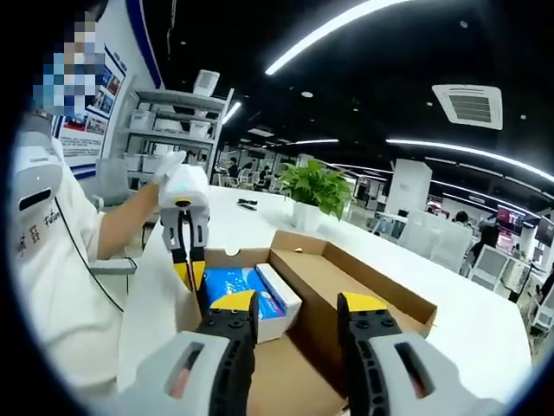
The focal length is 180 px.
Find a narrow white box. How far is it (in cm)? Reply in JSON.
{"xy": [272, 328], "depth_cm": 21.3}
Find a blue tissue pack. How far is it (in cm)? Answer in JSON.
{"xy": [222, 282], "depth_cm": 25.3}
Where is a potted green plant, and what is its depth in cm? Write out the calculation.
Location: (318, 190)
Opposite edges: (293, 199), (347, 184)
Apparent size = sqrt((347 - 293)**2 + (199 - 184)**2) = 56 px
True size ~ 26.2 cm
Depth = focal length * true size / apparent size = 180 * 26.2 / 56 = 84.2 cm
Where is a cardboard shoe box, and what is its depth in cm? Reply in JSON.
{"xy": [308, 346], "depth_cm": 21.9}
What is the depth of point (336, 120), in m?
3.826
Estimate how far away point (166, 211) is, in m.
0.231
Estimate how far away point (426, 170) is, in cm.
442.0
